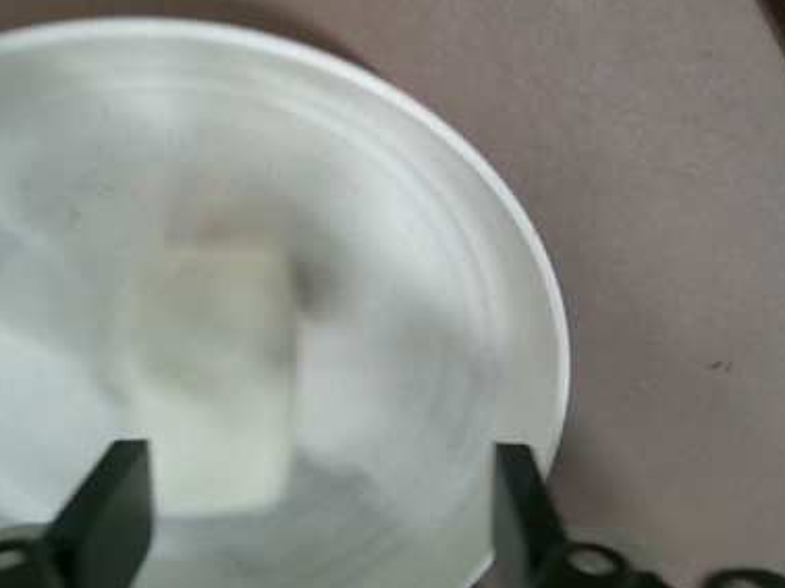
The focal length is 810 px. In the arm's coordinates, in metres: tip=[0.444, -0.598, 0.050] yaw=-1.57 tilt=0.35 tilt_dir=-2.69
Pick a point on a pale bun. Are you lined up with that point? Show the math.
Pale bun: pixel (214, 370)
Spot straight below the gripper: (304, 408)
Offset right in the image ≈ -0.020 m
Offset up in the image ≈ 0.014 m
Image right, in the arm's axes = (cos(yaw), sin(yaw)) = (cos(-1.57), sin(-1.57)) = (0.001, -1.000)
Image up, in the arm's axes = (-sin(yaw), cos(yaw)) = (1.000, 0.001)
Move = offset right * image right + offset up * image up = -0.020 * (0.001, -1.000) + 0.014 * (1.000, 0.001) = (0.014, 0.020) m
New position = tip + move = (0.444, -0.598) + (0.014, 0.020) = (0.458, -0.578) m
Distance to move = sqrt(0.014^2 + 0.020^2) = 0.024 m
Lined up (within 0.02 m)? 0.024 >= 0.02, so no
